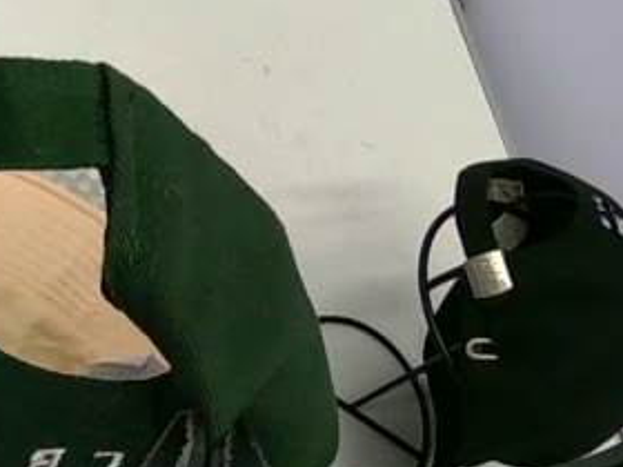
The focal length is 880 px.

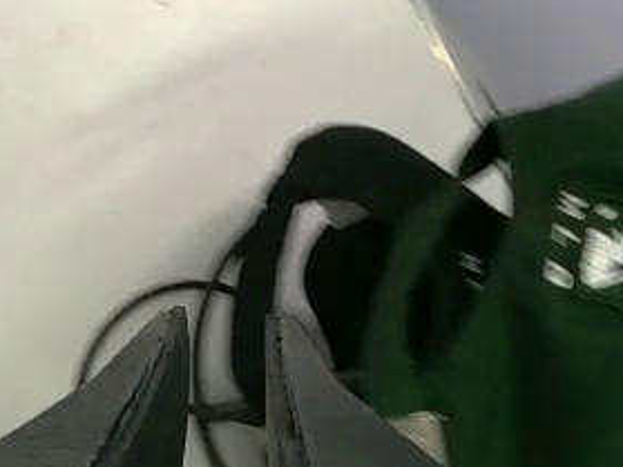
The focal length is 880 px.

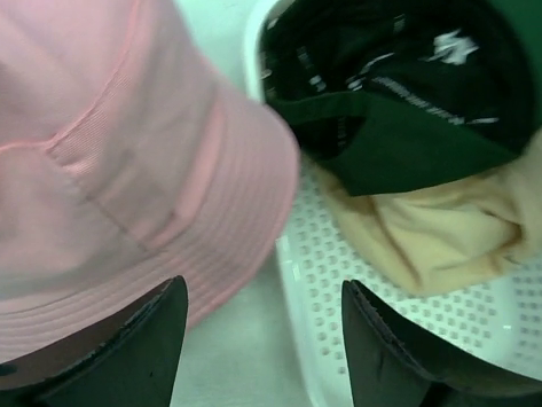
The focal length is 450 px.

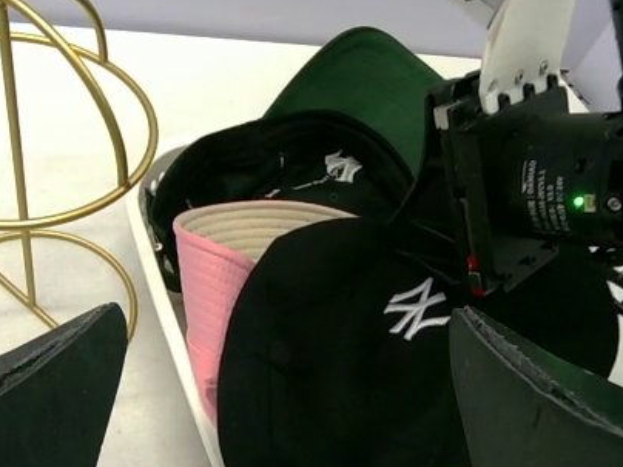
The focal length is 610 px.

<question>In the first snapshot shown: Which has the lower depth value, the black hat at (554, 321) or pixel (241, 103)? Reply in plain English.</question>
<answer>The black hat at (554, 321) is closer.</answer>
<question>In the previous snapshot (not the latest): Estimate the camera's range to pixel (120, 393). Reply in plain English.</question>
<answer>8.7 centimetres.</answer>
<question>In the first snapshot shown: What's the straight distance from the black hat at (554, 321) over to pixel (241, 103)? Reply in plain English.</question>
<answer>Roughly 34.3 centimetres.</answer>
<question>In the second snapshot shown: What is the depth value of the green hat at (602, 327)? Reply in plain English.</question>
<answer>About 25.1 centimetres from the camera.</answer>
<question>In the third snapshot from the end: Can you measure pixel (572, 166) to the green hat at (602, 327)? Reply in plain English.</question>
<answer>It comes to 4.8 centimetres.</answer>
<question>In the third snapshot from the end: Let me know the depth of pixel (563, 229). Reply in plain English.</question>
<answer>25.8 centimetres or so.</answer>
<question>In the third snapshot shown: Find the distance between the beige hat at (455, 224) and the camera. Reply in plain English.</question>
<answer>Roughly 33.8 centimetres.</answer>
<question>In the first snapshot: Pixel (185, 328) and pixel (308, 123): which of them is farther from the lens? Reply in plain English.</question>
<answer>I think pixel (308, 123).</answer>
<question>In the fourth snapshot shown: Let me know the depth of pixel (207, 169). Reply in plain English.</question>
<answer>It's roughly 44.9 centimetres from the lens.</answer>
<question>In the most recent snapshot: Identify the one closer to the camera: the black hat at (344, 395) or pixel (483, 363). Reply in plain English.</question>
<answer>It looks like pixel (483, 363) is nearer.</answer>
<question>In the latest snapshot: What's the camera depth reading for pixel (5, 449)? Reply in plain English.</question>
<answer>Close to 9.1 centimetres.</answer>
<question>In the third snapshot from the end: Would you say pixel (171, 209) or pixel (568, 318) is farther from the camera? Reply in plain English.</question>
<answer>My answer is pixel (171, 209).</answer>
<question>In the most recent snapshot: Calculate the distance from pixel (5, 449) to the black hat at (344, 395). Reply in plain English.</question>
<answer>approx 23.9 centimetres</answer>
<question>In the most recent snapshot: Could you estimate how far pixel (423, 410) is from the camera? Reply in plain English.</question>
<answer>Close to 30.3 centimetres.</answer>
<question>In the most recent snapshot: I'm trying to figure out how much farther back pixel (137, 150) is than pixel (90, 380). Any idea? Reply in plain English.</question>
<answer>Close to 43.8 centimetres.</answer>
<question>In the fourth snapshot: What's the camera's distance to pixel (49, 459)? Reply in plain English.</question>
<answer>Estimated at 10.7 centimetres.</answer>
